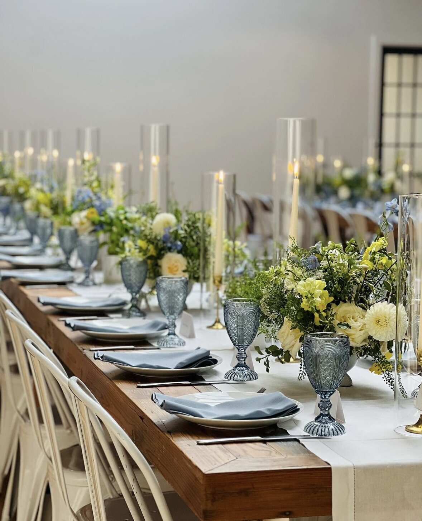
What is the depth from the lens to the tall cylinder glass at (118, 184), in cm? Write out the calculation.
Edge pixels: (117, 162), (117, 206)
Physical span across the view ≈ 19.1 cm
Apparent span = 206 - 162 = 44 px
Focal length ≈ 800 px
Depth = focal length · physical span / apparent span = 800 · 19.1 / 44 = 347.3 cm
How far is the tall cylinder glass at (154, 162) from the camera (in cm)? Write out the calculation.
Edge pixels: (160, 123), (160, 211)
Physical span across the view ≈ 32.8 cm
Apparent span = 211 - 123 = 88 px
Depth = focal length · physical span / apparent span = 800 · 32.8 / 88 = 298.2 cm
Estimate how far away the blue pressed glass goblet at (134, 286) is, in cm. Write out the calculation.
Edge pixels: (133, 257), (133, 317)
Physical span across the view ≈ 17.9 cm
Apparent span = 317 - 257 = 60 px
Depth = focal length · physical span / apparent span = 800 · 17.9 / 60 = 238.7 cm
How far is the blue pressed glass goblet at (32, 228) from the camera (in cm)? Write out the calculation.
Edge pixels: (35, 212), (32, 242)
Physical span across the view ≈ 15.1 cm
Apparent span = √((35 - 32)² + (242 - 212)²) = 30 px
Depth = focal length · physical span / apparent span = 800 · 15.1 / 30 = 402.7 cm
